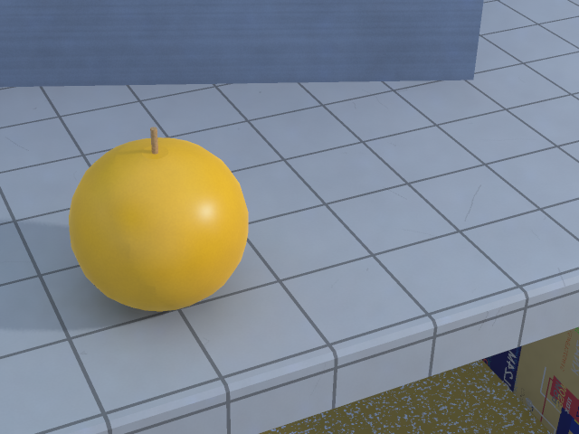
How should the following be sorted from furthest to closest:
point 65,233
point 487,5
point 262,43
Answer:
point 487,5 → point 262,43 → point 65,233

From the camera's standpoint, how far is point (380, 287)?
0.424 meters

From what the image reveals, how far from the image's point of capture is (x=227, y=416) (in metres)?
0.380

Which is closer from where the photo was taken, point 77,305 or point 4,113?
point 77,305

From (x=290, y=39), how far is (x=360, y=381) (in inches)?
9.13

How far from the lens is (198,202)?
1.229 feet

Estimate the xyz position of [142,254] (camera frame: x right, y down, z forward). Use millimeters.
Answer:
(-53, 14, 370)

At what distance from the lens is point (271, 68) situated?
0.575 m

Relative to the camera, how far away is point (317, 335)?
39.8 centimetres

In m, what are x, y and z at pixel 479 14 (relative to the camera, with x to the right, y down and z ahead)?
(0.104, -0.112, 0.566)

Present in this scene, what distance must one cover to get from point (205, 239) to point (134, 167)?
3.7 cm

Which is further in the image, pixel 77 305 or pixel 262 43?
pixel 262 43

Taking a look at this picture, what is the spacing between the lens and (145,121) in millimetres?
540

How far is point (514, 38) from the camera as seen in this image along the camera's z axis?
0.639 metres

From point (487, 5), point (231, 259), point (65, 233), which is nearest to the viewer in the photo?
point (231, 259)

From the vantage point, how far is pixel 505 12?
67.4 cm

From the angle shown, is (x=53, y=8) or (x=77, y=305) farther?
(x=53, y=8)

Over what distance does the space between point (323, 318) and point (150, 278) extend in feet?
0.241

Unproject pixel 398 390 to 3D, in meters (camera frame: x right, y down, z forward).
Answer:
(0.154, 0.245, 1.459)

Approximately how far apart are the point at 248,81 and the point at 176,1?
61 millimetres

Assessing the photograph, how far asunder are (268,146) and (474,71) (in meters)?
0.141

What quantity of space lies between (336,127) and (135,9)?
0.126 meters

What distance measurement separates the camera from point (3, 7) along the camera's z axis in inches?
21.46
